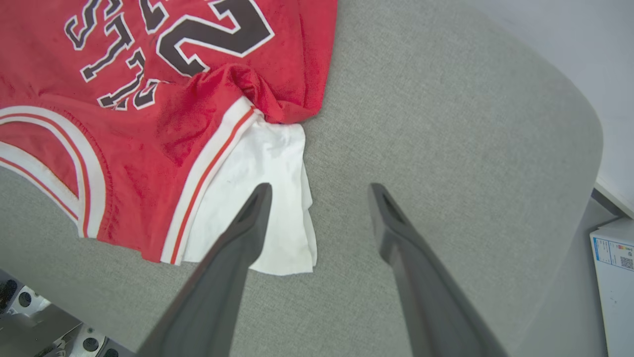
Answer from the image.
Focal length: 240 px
Question: Does point (276,121) fall at a range of less than 8.1 centimeters from the camera?
Answer: Nope

Question: Depth reading at point (178,258)?
Answer: 21.6 centimeters

Question: Tell me which of point (168,64) and point (520,97) sits nearer to the lens.
Answer: Point (168,64)

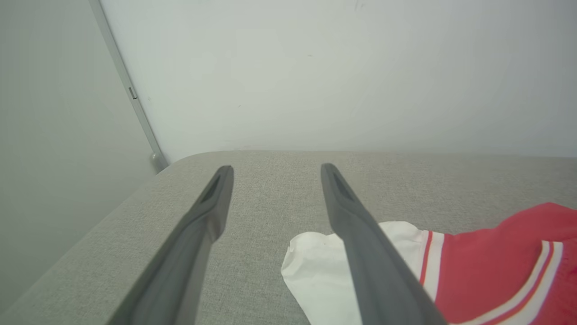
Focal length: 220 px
Question: Does the pale wall located at (315,68) fall at a range of less than 30 centimeters from the camera?
Answer: Nope

Question: Depth reading at point (303,285)?
Answer: 20.2 centimeters

Question: Tell me which of point (152,114) and point (346,26) sits nearer to the lens.
Answer: Point (346,26)

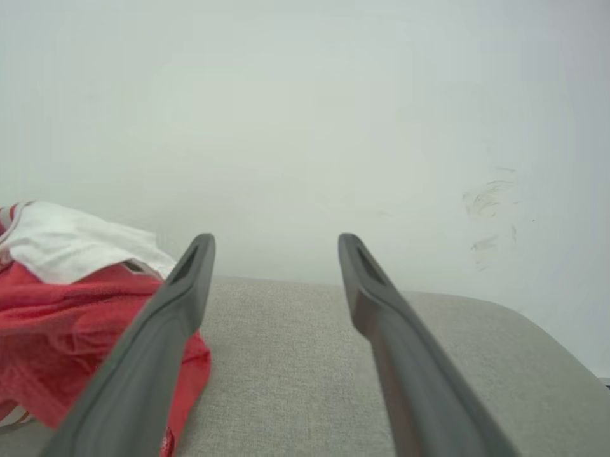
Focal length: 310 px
Question: Does the pale wall located at (312,126) fall at a range of less than 30 centimeters from the camera?
Answer: Nope

Question: Depth reading at point (560,276)?
Answer: 67.1 centimeters

